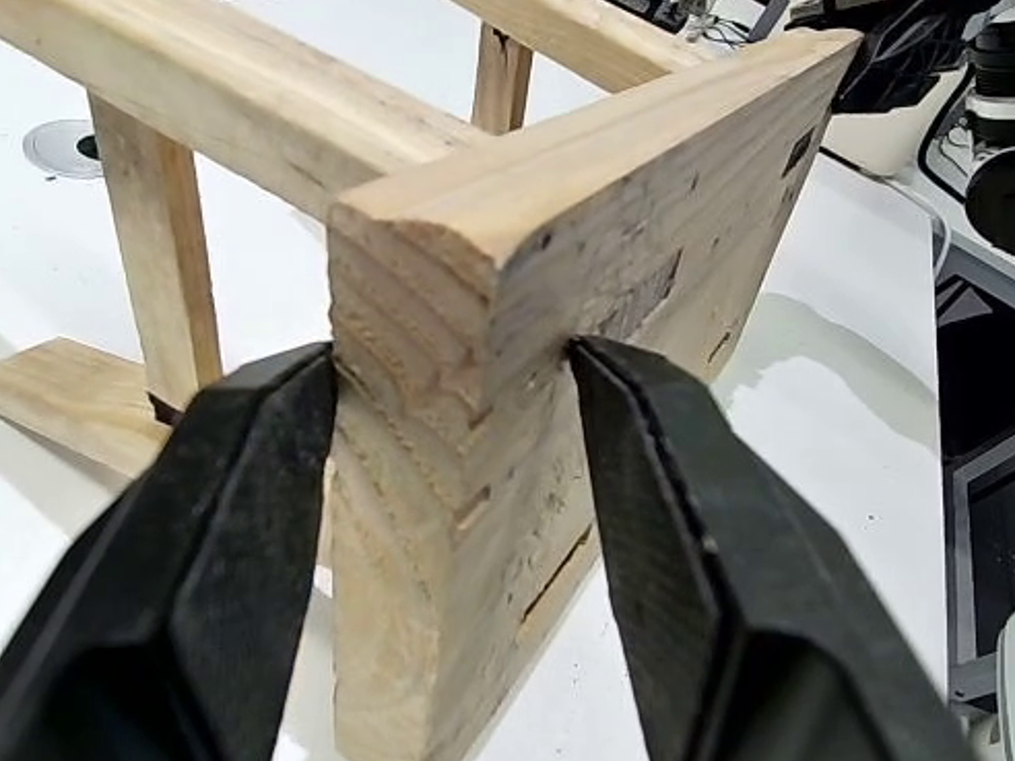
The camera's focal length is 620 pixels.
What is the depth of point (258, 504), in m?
0.068
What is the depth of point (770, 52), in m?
0.187
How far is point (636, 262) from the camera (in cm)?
11.1
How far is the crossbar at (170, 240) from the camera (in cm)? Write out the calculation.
True size ≈ 2.2 cm
Edge pixels: (121, 251), (202, 234)
Size in pixels = √((202 − 121)² + (251 − 234)²) = 83 px
Depth = focal length × true size ÷ size in pixels = 620 × 2.2 ÷ 83 = 16.4 cm
